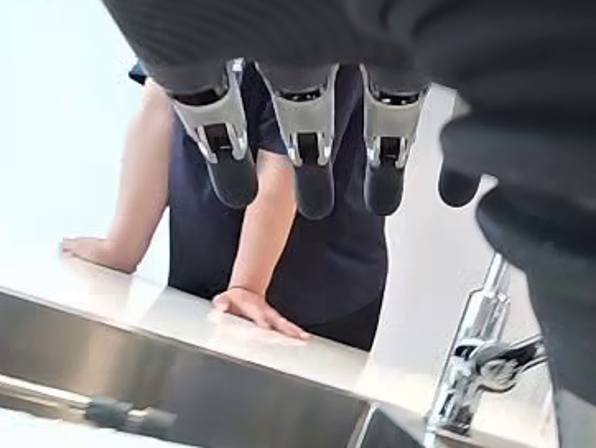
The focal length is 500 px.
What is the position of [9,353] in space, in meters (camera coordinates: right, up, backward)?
(-0.189, -0.088, -0.371)

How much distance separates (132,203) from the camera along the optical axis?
37.04 inches

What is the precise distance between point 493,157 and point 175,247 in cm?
97.7

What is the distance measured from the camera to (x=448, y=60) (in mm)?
64

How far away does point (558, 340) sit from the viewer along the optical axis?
66 millimetres

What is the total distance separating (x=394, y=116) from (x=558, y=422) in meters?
0.120

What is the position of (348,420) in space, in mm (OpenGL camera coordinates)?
(43, -169, -418)

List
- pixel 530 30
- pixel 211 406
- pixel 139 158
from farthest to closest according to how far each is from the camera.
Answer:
pixel 139 158 > pixel 211 406 > pixel 530 30

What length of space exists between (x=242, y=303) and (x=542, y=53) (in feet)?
2.627

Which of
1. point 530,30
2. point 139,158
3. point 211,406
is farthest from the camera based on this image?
point 139,158

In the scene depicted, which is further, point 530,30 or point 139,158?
point 139,158

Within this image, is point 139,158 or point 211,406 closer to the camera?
point 211,406

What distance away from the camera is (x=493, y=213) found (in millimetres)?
69

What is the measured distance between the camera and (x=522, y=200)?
0.063 meters

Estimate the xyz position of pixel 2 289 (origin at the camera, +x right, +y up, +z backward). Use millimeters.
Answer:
(-196, -46, -382)

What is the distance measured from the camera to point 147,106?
942 millimetres

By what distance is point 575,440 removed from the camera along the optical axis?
0.242ft

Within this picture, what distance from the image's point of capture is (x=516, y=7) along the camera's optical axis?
52 mm

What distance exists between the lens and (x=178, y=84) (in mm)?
114

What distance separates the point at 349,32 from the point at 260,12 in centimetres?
1.4

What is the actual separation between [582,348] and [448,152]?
3.4cm
